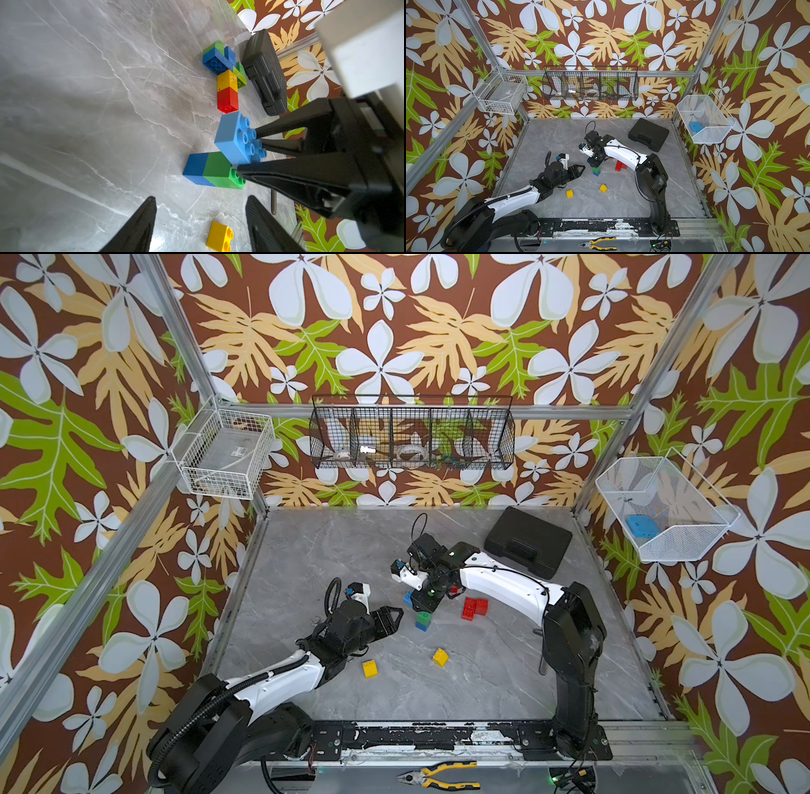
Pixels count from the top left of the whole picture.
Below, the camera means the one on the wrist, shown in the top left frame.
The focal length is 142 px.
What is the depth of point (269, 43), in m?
0.479
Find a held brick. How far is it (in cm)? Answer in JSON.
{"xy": [235, 139], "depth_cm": 11.1}
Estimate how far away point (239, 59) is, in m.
0.429
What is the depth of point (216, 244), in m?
0.200
